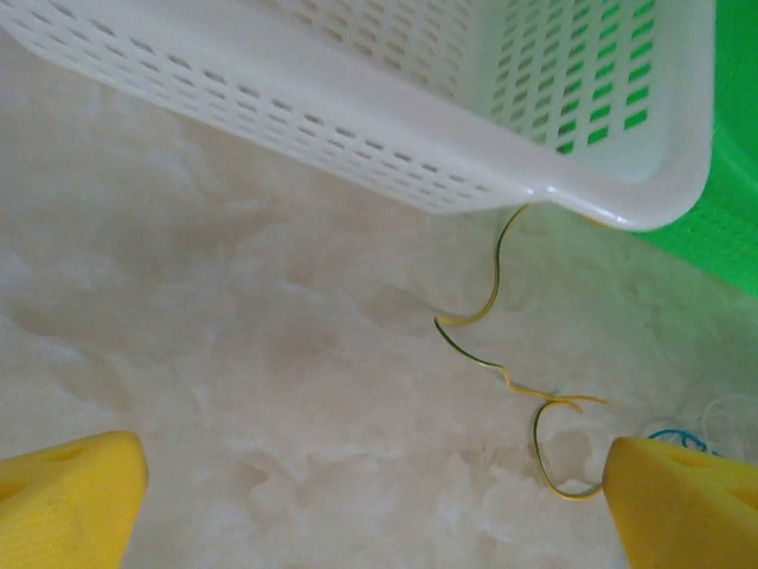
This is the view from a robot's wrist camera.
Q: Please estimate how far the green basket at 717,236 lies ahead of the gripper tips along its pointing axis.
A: ~6.0 in
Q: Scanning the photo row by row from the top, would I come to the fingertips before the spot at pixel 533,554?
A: yes
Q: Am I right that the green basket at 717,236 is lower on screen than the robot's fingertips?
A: no
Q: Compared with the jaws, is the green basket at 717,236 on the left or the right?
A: right
